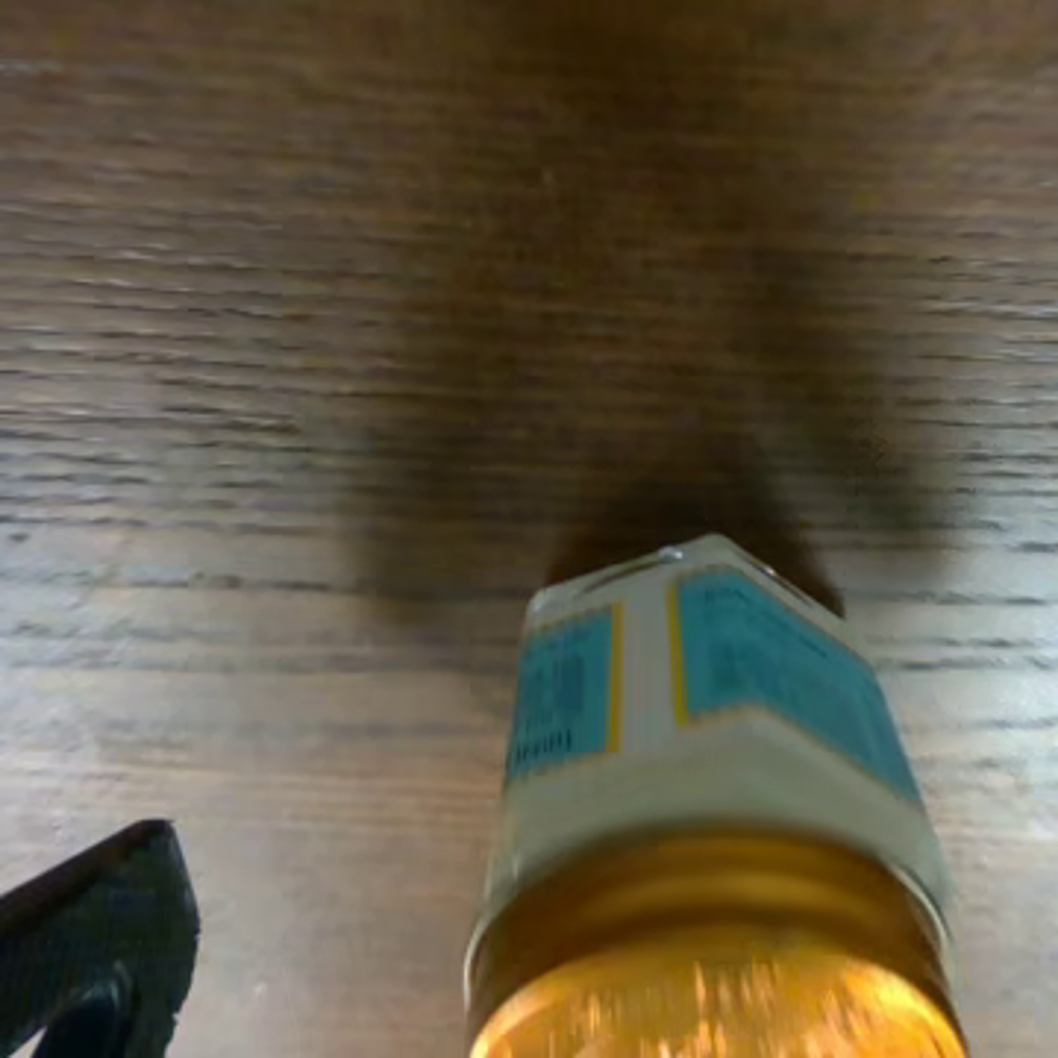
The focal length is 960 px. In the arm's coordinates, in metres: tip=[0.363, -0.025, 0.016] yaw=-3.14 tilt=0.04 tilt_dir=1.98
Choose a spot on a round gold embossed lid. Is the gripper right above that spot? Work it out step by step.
Round gold embossed lid: pixel (706, 941)
Where the gripper would land: (651, 703)
Offset right in the image ≈ 0.004 m
Offset up in the image ≈ 0.020 m (measured in the arm's xy plane; from this camera angle, the point appears below the landing spot)
Image right, in the arm's axes = (cos(yaw), sin(yaw)) = (cos(-3.14), sin(-3.14)) = (-1.000, -0.002)
Image up, in the arm's axes = (-sin(yaw), cos(yaw)) = (0.002, -1.000)
Move = offset right * image right + offset up * image up = 0.004 * (-1.000, -0.002) + 0.020 * (0.002, -1.000) = (-0.004, -0.020) m
New position = tip + move = (0.363, -0.025) + (-0.004, -0.020) = (0.359, -0.045) m
Distance to move = sqrt((-0.004)^2 + (-0.020)^2) = 0.02040 m
Lined up (within 0.02 m)? 0.02040 >= 0.02, so no
